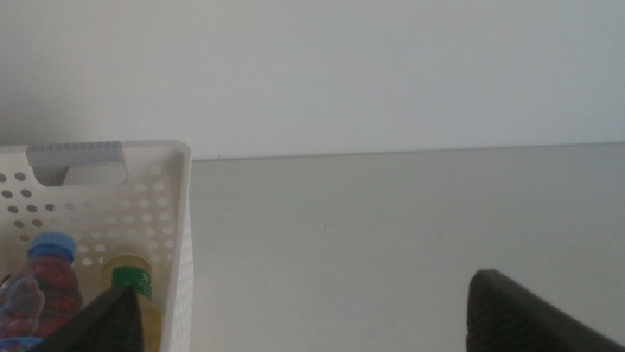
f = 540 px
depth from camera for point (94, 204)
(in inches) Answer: about 17.6 in
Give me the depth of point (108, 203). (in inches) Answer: about 17.7 in
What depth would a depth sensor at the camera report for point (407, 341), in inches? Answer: about 17.9 in
